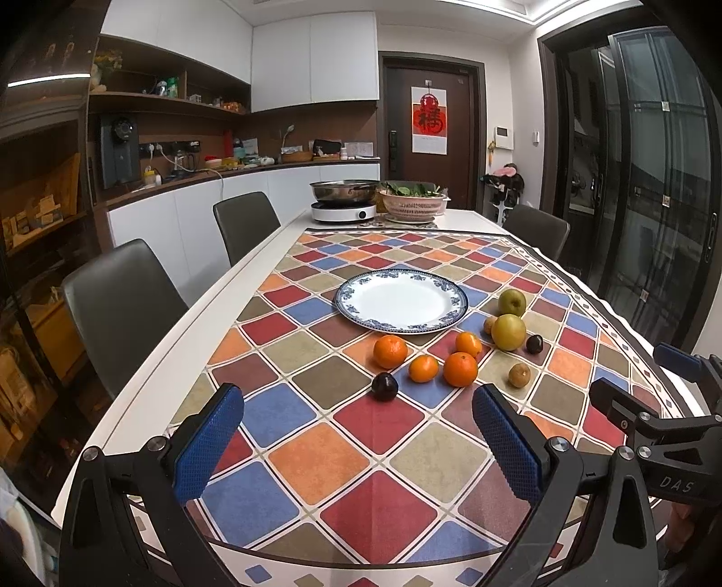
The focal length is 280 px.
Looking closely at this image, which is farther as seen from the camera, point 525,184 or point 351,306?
point 525,184

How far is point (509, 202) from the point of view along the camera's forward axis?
1.997m

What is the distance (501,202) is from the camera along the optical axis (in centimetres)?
201.7

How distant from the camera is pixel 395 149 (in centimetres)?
224.8

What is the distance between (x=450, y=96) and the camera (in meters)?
1.939

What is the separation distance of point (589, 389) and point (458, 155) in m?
2.583

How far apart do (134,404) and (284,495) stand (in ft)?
0.766

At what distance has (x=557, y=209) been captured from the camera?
5.345 ft

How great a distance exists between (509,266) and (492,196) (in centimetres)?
195.7

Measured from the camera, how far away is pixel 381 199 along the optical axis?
1.041 m

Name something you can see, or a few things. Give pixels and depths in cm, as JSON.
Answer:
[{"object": "worktop", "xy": [252, 266], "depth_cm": 63.5}]

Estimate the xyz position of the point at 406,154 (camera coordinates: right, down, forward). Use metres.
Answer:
(0.448, -1.412, 2.264)

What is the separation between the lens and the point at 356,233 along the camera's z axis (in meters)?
0.860

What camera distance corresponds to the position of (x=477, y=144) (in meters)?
2.072

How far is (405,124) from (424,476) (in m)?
2.671

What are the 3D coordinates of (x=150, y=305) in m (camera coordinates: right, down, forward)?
(-0.628, -0.004, 0.672)

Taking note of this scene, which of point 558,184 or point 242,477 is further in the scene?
point 558,184

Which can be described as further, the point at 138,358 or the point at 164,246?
the point at 164,246
